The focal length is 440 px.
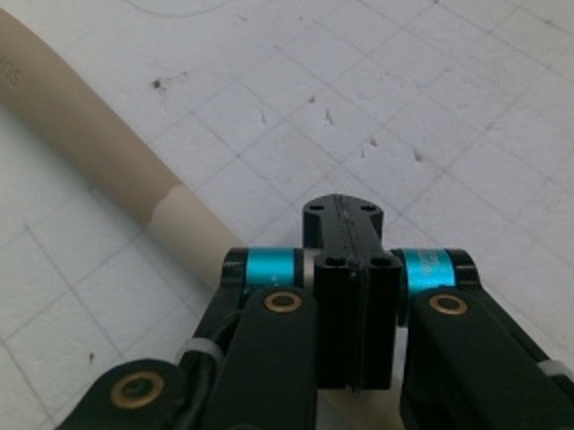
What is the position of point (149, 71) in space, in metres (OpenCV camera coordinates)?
(-0.048, -0.050, 0.152)

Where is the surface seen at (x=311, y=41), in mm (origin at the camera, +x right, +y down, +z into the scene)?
(9, -62, 155)

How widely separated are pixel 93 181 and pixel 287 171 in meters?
0.057

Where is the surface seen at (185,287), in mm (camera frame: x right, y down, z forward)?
(-27, 19, 115)

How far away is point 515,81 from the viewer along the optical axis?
14.3 centimetres

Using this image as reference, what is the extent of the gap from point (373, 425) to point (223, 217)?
0.217ft

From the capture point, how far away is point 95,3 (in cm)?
17.0

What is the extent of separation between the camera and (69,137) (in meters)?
0.127

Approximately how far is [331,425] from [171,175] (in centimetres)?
7.7

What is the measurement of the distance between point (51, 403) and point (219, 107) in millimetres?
95

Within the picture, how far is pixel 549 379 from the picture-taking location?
0.158ft

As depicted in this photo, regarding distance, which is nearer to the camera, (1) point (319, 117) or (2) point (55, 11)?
(1) point (319, 117)

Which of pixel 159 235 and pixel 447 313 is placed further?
pixel 159 235

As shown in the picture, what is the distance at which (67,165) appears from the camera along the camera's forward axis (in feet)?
0.443

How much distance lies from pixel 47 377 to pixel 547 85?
171 millimetres

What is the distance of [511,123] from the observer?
135 millimetres

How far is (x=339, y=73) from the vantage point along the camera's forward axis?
0.484ft

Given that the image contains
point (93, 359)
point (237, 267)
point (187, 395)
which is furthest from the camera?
point (93, 359)

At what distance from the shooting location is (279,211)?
0.408ft

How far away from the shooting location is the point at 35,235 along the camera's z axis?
0.408ft

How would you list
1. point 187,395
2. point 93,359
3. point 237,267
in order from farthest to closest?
point 93,359, point 237,267, point 187,395

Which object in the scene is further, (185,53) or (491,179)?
(185,53)

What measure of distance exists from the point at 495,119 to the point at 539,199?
0.030m
